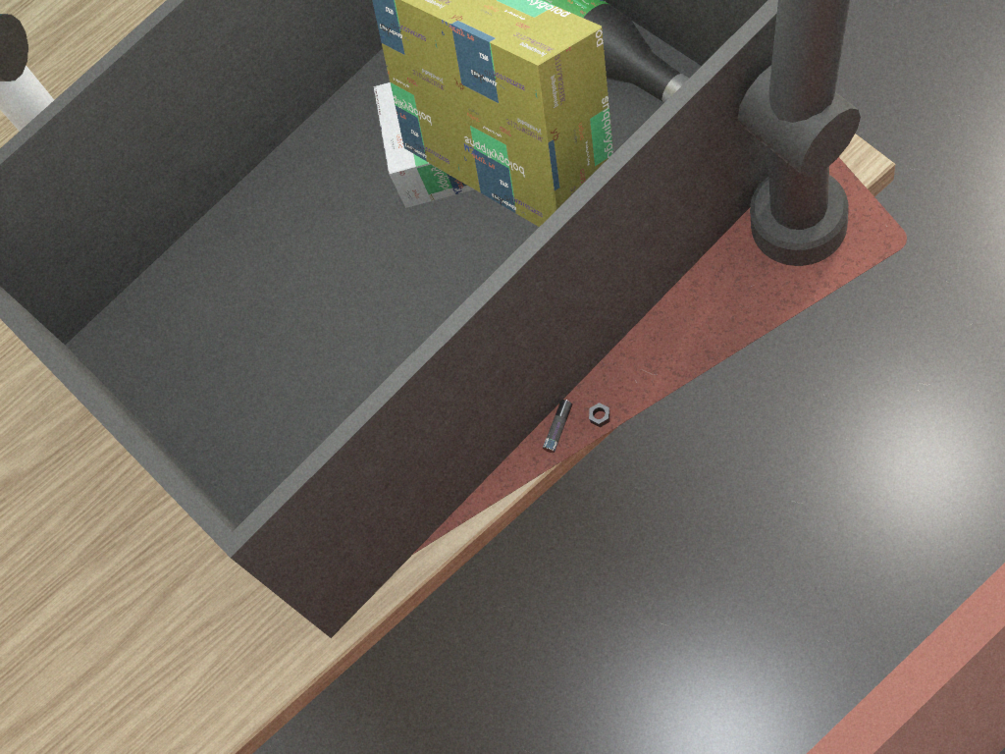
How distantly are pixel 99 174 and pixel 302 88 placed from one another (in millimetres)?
218

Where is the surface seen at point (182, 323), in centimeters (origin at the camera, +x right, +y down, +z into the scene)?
(-28.8, -4.8, 126.0)

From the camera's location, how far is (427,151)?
3.829ft

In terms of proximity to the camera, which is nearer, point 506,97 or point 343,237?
point 506,97

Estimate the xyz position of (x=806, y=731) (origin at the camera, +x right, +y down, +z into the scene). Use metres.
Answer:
(0.410, 0.479, 1.893)

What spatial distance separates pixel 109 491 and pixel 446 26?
49.5 cm

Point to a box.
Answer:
[500,95]

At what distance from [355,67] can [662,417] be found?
0.944 meters

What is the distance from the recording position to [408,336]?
47.62 inches

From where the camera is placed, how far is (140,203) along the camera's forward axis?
1234 mm

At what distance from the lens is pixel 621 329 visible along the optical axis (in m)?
1.159

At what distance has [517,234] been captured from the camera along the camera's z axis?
48.45 inches

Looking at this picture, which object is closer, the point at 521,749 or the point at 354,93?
the point at 354,93

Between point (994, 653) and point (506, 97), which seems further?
point (506, 97)

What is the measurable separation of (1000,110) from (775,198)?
127.5 centimetres

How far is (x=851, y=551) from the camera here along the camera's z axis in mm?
1982

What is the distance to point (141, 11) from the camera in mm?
1428

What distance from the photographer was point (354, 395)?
1.196 m
